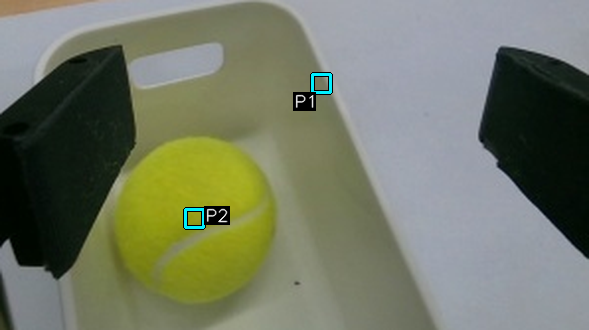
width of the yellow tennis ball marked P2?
My estimate is 61 mm.
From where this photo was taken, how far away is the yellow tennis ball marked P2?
The depth is 155 mm.
